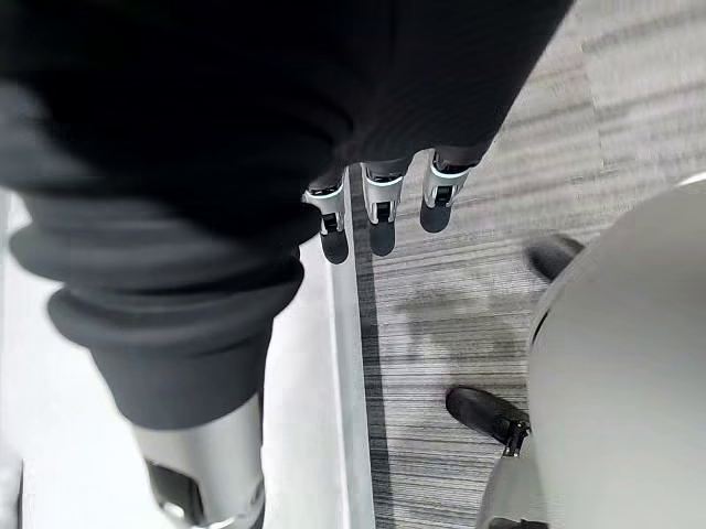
**between pixel (405,150) and pixel (638,195) which is further from camera
a) pixel (405,150) b) pixel (638,195)**
b)

**Compare pixel (629,237) with pixel (519,86): which one is closer to the camera?
a) pixel (519,86) b) pixel (629,237)**
a)

**Has pixel (469,256) got more than 39 centimetres of space between it and the camera?
a) Yes b) No**
a)

